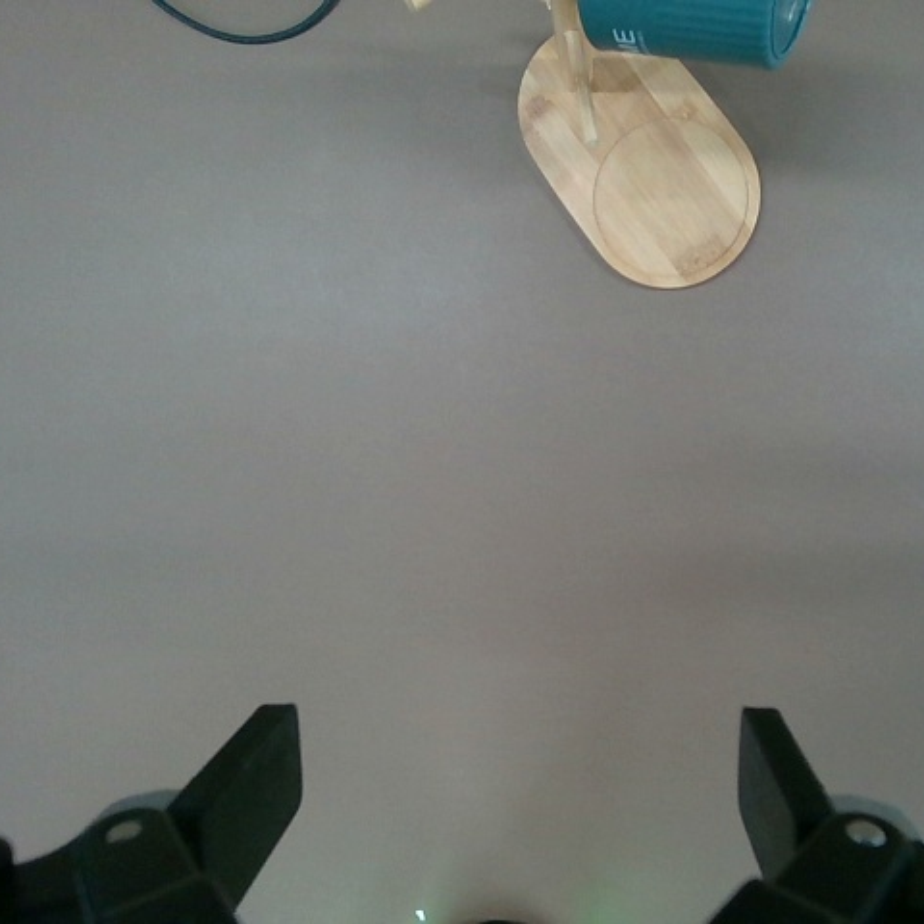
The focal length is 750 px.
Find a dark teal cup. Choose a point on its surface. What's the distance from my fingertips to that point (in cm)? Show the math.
Where the fingertips would meet: at (519, 752), depth ≈ 16.4 cm
Dark teal cup: at (707, 29), depth ≈ 35.8 cm
Ahead = object depth - fingertip depth = 35.8 - 16.4 = 19.4 cm
Right of the fingertips ≈ 7.9 cm
Down from the fingertips ≈ -27.5 cm
Straight-line distance = √(ahead² + right² + down²) = √(19.4² + 7.9² + (-27.5)²) = 34.6 cm
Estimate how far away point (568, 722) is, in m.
0.657
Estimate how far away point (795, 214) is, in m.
0.584
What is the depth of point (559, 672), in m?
0.650
